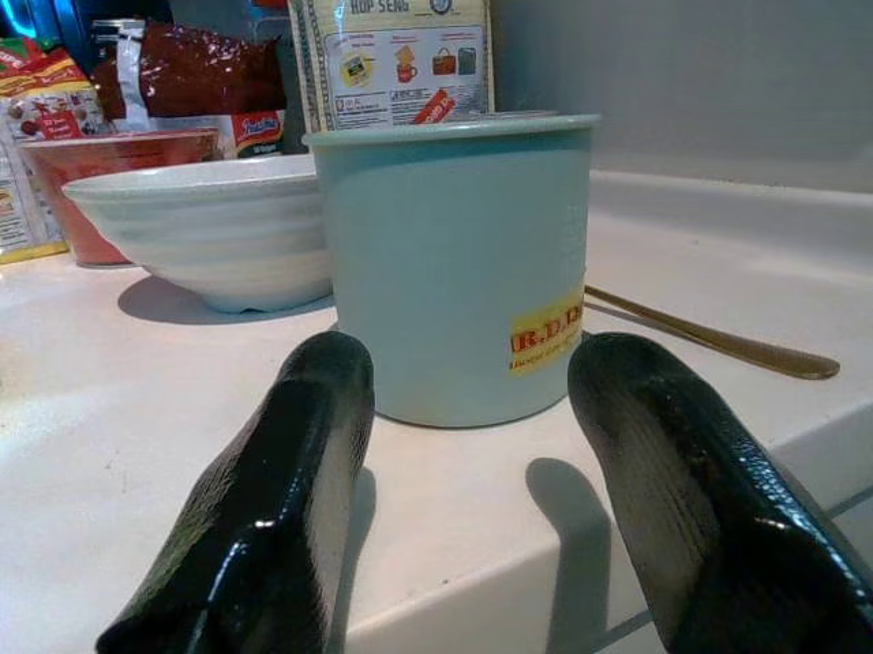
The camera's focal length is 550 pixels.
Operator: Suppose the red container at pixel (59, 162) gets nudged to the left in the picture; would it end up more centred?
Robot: no
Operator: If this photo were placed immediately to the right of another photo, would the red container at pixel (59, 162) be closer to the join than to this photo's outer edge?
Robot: yes
